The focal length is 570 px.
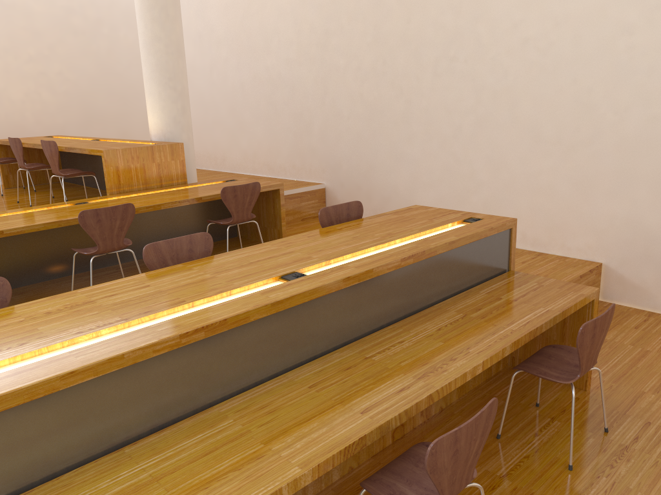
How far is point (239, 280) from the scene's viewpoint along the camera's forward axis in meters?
2.45

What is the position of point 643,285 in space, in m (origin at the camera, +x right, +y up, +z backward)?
(2.37, -0.29, -4.34)

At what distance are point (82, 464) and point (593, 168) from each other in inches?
160

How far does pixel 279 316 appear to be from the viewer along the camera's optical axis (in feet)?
7.32

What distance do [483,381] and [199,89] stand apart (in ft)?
20.5

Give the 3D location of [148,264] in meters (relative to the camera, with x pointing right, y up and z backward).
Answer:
(-0.88, -0.08, -2.76)

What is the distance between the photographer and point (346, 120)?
6.19 meters

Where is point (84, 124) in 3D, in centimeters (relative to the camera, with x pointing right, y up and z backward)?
(-352, 176, -820)

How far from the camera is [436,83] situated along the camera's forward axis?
5.29 m

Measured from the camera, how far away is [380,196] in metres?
6.06

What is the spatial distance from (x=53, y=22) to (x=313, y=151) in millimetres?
4146

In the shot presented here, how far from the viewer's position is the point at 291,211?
6.33m

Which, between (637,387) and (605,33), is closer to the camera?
(637,387)

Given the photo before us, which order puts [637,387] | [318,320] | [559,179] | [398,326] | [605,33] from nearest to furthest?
[318,320]
[398,326]
[637,387]
[605,33]
[559,179]

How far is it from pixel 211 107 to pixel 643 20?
5.55 meters

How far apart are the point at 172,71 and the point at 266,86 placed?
1.66 m

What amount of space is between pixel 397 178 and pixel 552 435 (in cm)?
345

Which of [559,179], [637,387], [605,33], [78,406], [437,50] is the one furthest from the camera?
[437,50]

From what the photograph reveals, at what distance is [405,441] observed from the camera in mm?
2833

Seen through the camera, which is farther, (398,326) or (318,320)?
(398,326)

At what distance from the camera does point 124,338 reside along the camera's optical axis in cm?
190

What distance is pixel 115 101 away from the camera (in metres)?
8.45

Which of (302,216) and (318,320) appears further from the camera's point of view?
(302,216)
